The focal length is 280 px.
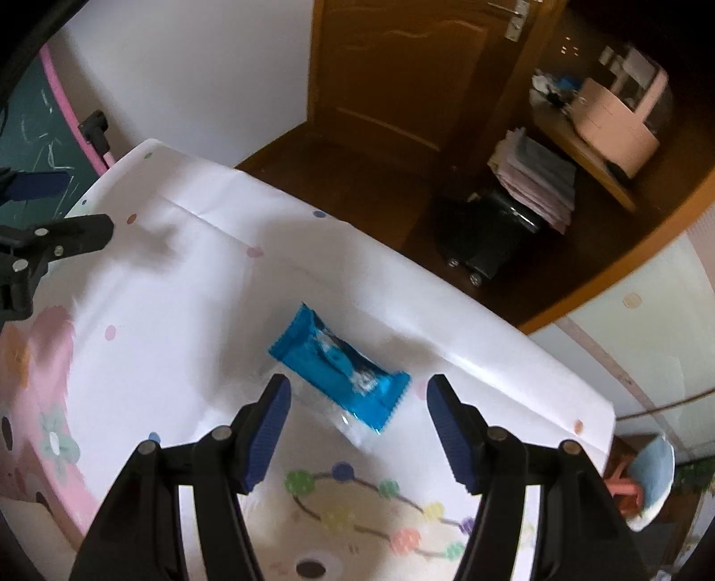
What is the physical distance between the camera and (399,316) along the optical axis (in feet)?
0.58

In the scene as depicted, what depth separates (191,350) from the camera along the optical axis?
5.88 inches

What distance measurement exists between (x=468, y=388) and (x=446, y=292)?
70 mm

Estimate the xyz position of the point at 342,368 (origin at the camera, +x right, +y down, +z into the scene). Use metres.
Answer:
(-0.009, 0.031, 0.140)

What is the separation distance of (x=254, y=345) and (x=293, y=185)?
1090 mm

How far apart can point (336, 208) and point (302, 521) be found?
107.2 centimetres

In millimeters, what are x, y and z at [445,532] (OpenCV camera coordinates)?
(55, 142, 123)

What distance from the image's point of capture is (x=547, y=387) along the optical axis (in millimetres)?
170

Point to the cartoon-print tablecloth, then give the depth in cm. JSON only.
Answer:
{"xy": [187, 286], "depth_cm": 16.5}

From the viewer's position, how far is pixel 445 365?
167 millimetres

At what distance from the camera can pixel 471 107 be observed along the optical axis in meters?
0.78

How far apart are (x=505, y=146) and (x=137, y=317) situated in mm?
950

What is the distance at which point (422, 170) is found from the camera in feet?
3.82

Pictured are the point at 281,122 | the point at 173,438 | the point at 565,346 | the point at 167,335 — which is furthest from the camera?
the point at 281,122

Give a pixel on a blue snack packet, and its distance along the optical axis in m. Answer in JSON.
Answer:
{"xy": [338, 369], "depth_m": 0.139}

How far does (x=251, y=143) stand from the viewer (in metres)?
1.00

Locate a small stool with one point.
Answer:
(626, 487)

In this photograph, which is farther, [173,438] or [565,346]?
[565,346]

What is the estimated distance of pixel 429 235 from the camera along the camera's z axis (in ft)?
3.48

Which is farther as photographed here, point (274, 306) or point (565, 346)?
point (565, 346)
